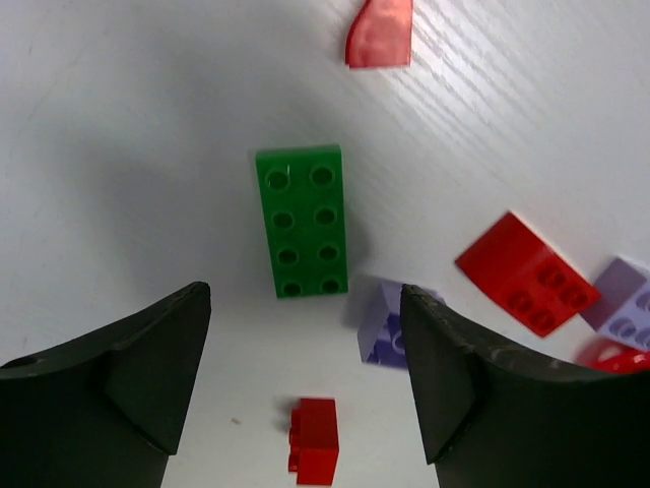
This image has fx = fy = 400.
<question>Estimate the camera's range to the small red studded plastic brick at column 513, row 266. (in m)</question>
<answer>Approx. 0.164 m</answer>
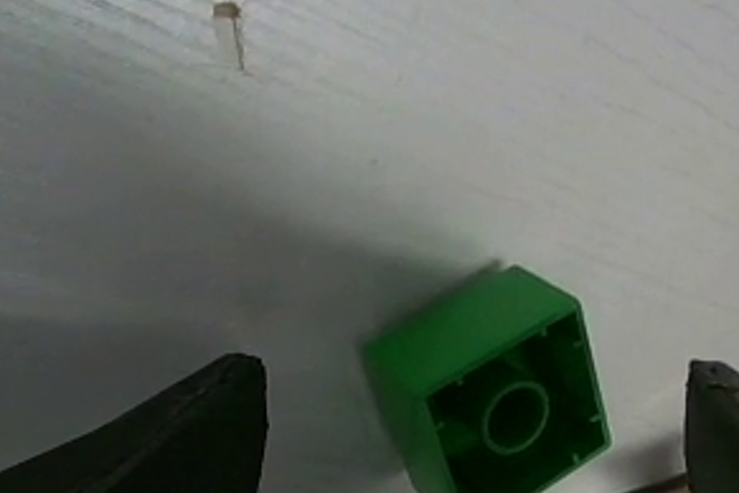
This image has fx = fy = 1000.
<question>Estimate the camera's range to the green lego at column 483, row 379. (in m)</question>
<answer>Approx. 0.161 m</answer>
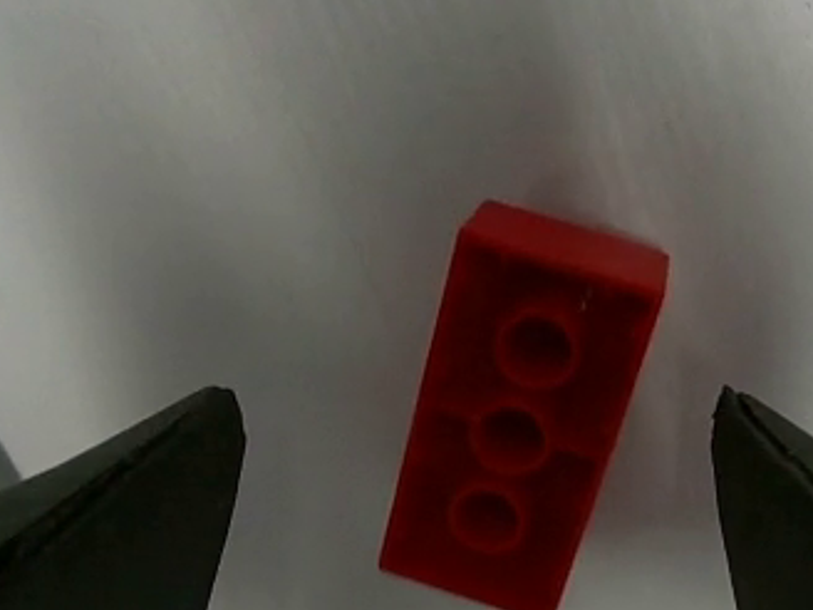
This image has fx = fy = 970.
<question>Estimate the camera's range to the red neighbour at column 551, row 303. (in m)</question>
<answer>Approx. 0.144 m</answer>
